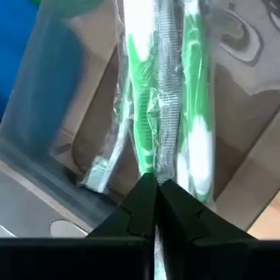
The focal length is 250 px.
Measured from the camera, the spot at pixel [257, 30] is 16.3 cm away.
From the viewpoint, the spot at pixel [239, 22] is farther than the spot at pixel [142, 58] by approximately 4.7 cm.
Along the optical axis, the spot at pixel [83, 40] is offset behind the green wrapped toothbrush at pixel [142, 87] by 7.4 cm.
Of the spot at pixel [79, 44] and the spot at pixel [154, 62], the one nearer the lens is the spot at pixel [154, 62].
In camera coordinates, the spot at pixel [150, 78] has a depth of 11.5 cm.
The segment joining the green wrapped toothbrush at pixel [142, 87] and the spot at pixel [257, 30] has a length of 9.9 cm.
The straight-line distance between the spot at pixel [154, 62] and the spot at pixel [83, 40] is 9.9 cm.
